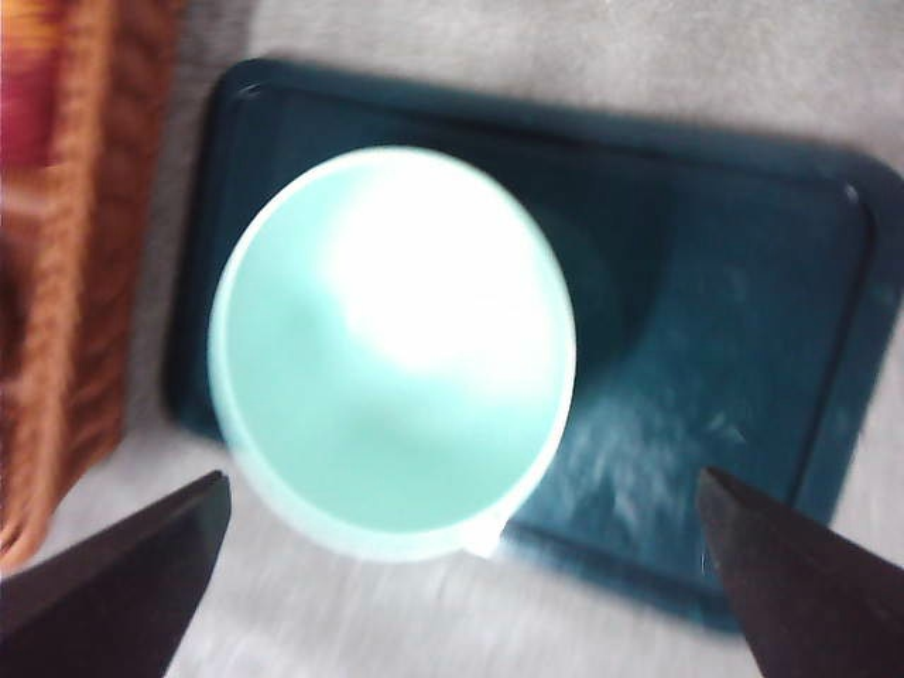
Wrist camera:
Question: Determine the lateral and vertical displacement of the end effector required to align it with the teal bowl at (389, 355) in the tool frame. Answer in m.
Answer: left 0.030 meters, down 0.024 meters

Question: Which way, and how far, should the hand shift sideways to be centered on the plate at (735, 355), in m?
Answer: right 0.090 meters

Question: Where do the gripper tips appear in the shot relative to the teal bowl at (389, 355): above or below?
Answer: below

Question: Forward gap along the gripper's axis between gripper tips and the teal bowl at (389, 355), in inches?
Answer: 4.9 inches

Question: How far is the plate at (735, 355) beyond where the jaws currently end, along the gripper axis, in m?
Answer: 0.093 meters

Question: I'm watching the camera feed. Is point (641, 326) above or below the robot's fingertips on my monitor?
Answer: above

